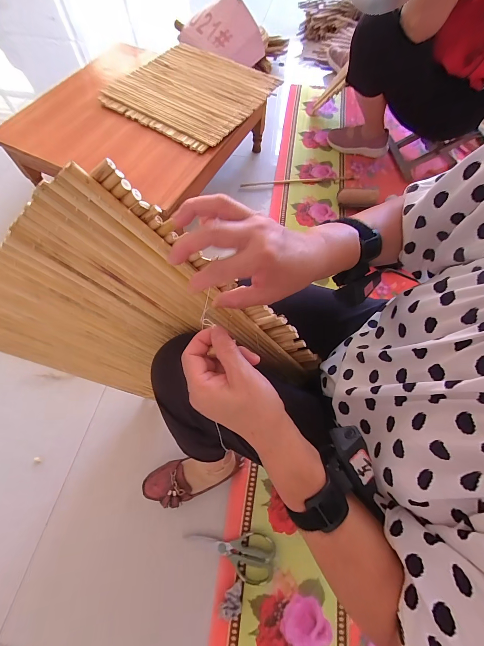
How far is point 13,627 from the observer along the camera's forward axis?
22.15 inches

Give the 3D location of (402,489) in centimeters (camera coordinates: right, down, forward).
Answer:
(14.7, 15.2, 24.9)

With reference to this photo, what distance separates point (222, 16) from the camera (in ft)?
3.856

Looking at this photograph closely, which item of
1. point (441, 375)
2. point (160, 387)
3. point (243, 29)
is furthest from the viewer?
point (243, 29)

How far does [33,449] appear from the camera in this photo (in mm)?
722

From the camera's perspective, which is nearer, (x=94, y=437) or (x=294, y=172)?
(x=94, y=437)

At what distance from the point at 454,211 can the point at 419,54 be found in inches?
34.83

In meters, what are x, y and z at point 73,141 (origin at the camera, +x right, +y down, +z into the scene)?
(-0.494, -0.531, 0.801)

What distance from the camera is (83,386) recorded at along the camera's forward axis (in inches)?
29.61

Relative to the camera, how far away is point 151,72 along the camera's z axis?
946 mm

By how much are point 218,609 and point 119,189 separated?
2.708ft

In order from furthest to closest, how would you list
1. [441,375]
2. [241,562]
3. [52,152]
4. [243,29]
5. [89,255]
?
1. [243,29]
2. [52,152]
3. [241,562]
4. [89,255]
5. [441,375]

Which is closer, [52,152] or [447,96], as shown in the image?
[52,152]

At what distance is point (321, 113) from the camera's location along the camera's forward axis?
1236 mm

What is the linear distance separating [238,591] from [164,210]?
917mm

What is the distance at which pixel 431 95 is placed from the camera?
0.912 meters

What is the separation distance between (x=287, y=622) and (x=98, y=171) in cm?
86.8

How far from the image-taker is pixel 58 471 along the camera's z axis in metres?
0.689

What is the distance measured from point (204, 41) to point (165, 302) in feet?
5.082

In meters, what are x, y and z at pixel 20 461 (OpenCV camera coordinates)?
(-0.579, 0.361, 0.712)

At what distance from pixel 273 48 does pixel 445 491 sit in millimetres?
1904

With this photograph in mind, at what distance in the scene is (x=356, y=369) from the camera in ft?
1.159

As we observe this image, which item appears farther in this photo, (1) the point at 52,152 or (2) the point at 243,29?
(2) the point at 243,29
